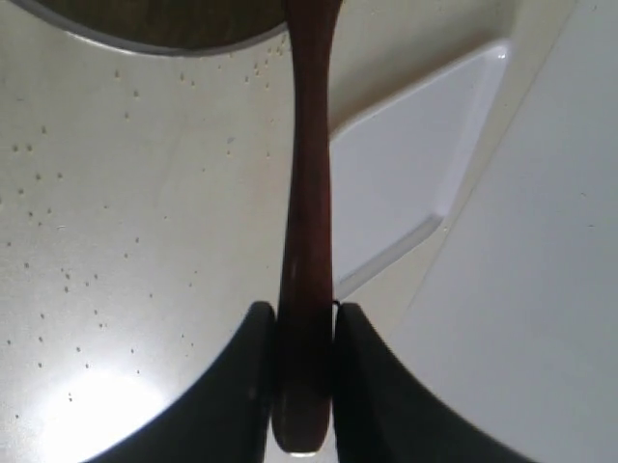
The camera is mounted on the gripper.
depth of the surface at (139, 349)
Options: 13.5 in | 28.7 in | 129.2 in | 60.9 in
13.5 in

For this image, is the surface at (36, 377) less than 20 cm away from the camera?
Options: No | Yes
No

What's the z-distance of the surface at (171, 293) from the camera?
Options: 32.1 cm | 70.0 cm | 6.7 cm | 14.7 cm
32.1 cm

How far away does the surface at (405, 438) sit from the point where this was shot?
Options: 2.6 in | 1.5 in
2.6 in

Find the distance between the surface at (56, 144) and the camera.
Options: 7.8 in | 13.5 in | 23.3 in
7.8 in

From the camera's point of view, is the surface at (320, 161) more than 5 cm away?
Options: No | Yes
Yes

